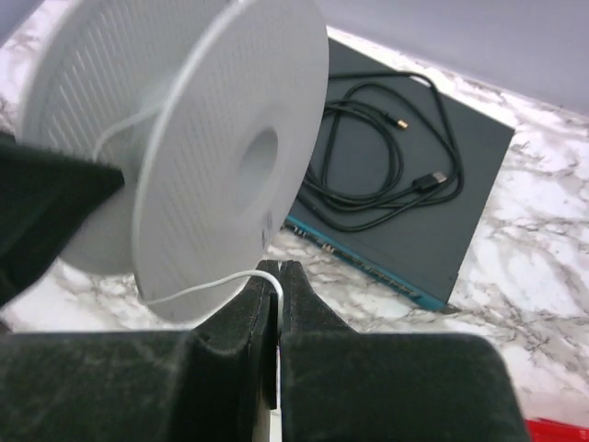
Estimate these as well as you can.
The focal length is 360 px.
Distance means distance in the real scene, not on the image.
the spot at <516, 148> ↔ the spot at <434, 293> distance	30.1 cm
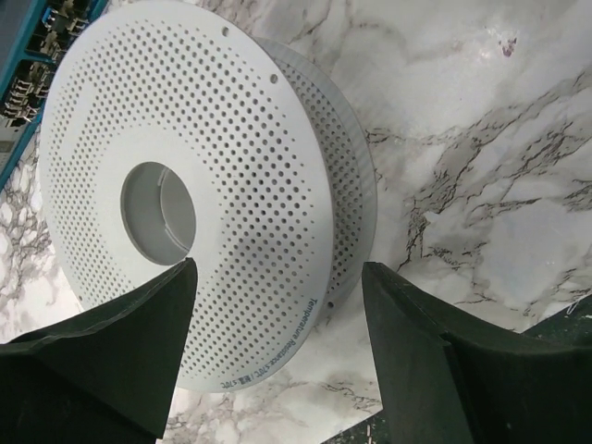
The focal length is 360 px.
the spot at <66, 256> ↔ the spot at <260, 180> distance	15.9 cm
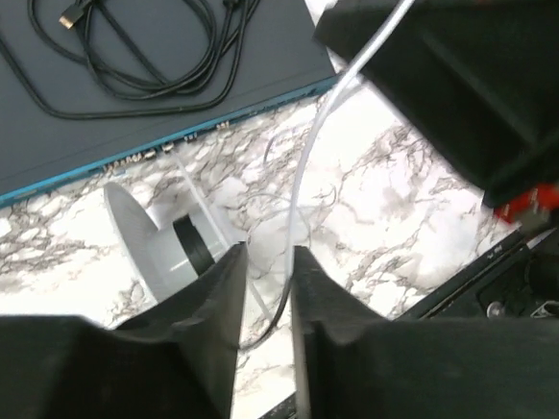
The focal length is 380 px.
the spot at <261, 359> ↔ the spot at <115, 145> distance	30.7 cm
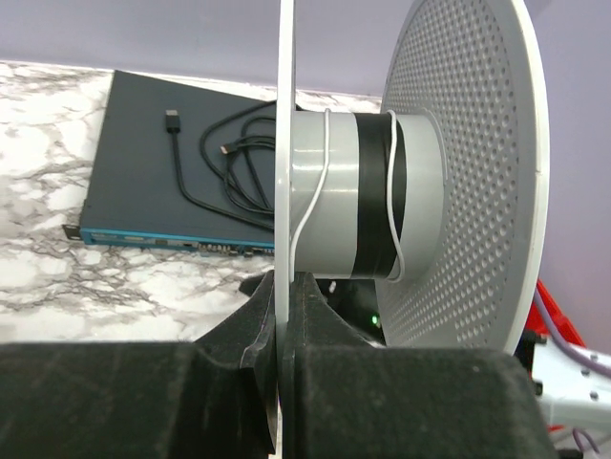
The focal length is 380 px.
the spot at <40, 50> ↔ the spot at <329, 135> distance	67.5 cm
